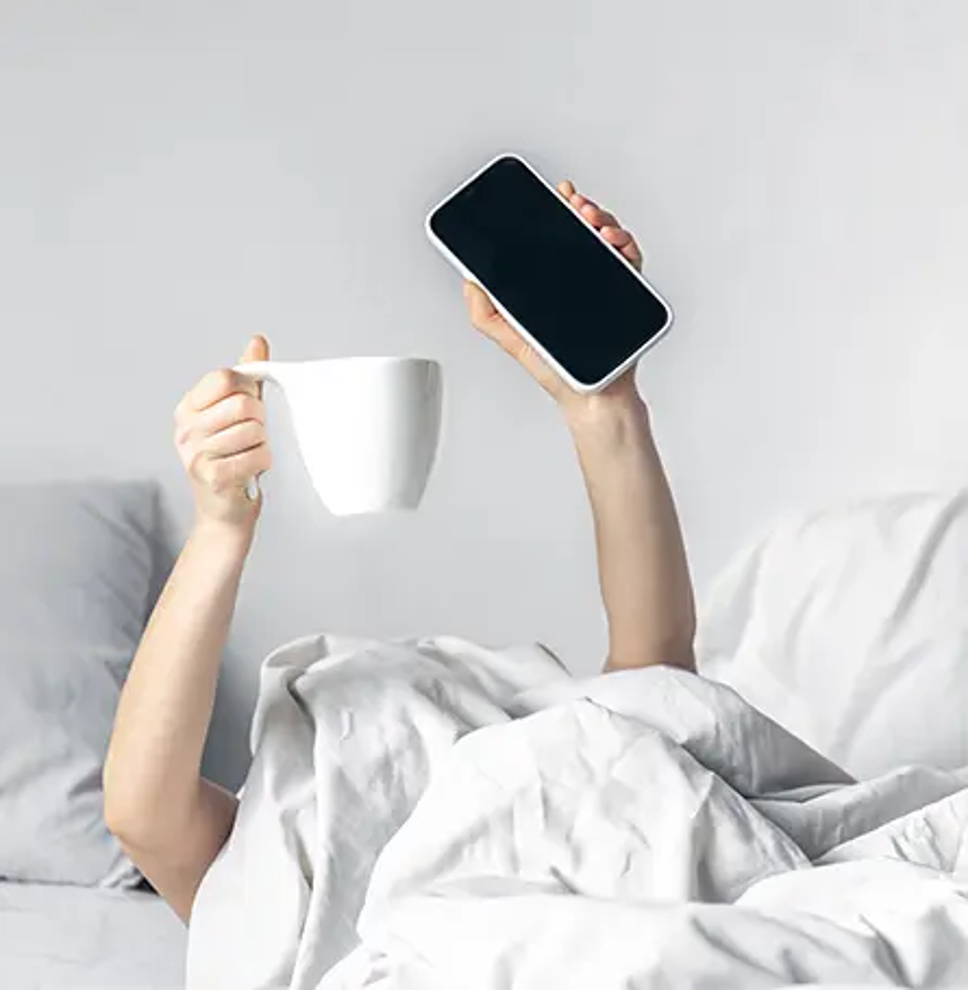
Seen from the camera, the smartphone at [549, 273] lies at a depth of 1.69m.
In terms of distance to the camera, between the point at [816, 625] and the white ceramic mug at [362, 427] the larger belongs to the point at [816, 625].
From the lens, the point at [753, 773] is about 1.67m away.
